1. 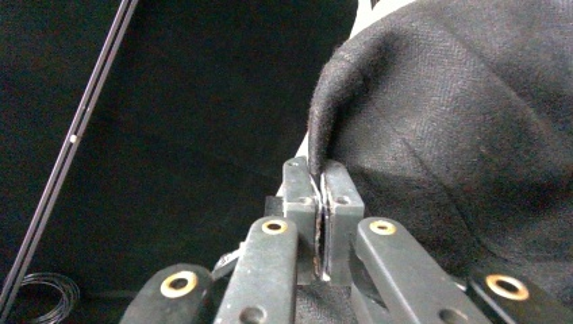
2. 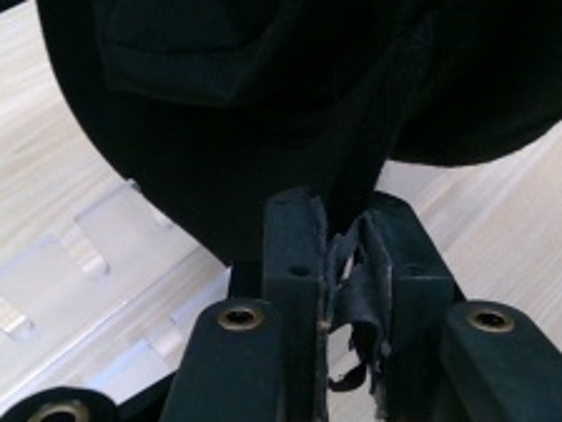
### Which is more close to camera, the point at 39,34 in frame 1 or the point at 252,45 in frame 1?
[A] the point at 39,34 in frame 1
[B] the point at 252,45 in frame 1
A

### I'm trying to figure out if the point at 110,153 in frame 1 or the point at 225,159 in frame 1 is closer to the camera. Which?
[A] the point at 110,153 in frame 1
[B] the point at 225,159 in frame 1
A

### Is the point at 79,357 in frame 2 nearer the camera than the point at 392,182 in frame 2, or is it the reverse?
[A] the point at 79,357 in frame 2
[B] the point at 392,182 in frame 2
A

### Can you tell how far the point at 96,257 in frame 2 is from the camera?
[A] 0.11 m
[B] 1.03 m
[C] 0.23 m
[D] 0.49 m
C

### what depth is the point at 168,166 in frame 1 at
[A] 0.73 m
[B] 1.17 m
B

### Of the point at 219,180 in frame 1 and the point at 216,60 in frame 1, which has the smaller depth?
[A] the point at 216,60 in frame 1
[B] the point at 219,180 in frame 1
A

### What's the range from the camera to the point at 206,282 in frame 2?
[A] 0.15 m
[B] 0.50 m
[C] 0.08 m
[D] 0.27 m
D

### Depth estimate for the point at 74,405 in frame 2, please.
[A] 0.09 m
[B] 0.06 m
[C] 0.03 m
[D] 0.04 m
B

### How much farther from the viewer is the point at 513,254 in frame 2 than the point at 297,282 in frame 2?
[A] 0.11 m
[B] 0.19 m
B

